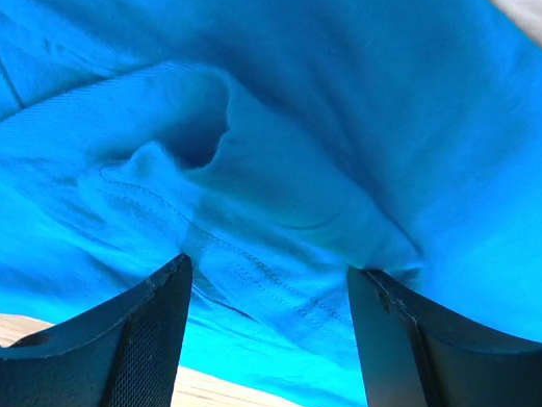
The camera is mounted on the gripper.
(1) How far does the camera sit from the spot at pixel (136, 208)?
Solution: 13.5 centimeters
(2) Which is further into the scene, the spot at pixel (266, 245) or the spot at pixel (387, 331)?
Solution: the spot at pixel (266, 245)
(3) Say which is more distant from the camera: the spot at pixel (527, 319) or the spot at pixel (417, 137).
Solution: the spot at pixel (527, 319)
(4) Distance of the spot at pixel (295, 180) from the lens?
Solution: 11.9 centimeters
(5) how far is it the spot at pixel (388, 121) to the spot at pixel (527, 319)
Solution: 10.7 centimeters
